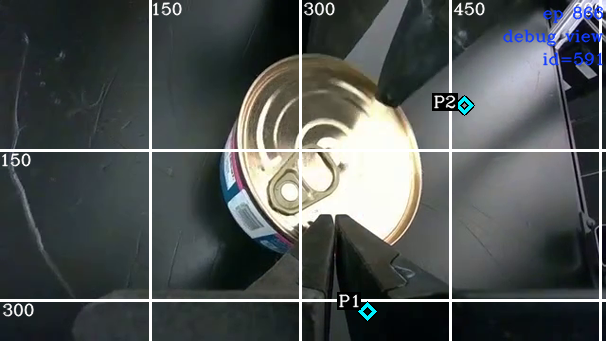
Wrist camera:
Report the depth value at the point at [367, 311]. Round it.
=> About 7 centimetres from the camera.
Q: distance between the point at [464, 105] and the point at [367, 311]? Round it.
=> It's about 23 centimetres.
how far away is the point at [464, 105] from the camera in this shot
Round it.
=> Looks like 25 centimetres.
